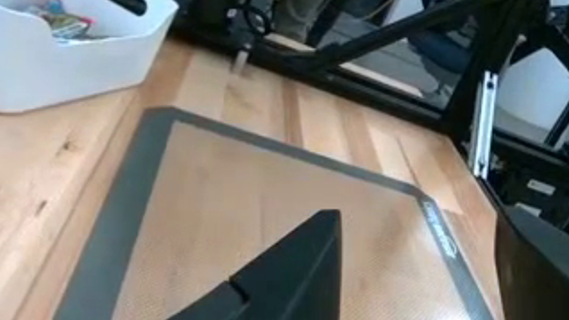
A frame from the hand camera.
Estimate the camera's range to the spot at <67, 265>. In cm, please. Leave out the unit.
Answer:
33.8
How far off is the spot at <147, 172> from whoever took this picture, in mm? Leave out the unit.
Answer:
449
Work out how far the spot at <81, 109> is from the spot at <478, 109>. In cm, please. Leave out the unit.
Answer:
49.9
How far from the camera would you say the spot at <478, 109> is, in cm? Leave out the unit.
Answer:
75.6
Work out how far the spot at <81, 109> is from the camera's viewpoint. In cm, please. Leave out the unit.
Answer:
49.4
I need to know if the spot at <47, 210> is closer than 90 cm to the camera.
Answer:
Yes
